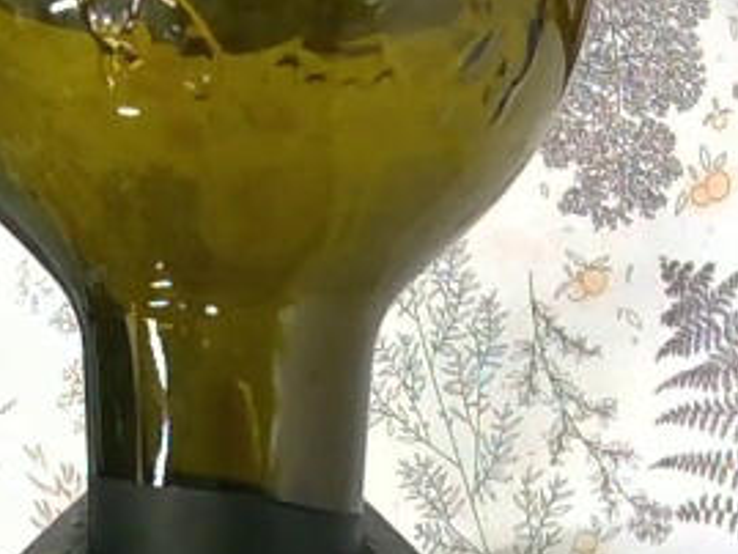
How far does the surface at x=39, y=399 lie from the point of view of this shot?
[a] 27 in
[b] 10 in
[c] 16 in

[c]

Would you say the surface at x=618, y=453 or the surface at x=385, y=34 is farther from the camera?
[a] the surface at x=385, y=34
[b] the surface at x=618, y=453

[b]

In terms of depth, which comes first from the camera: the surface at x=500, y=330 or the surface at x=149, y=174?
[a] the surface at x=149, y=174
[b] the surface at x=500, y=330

[a]

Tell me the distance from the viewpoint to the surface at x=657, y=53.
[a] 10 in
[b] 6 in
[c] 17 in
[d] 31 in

[c]

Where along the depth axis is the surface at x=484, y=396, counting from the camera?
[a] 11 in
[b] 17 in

[b]

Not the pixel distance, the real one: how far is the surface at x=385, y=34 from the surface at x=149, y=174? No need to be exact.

1 in

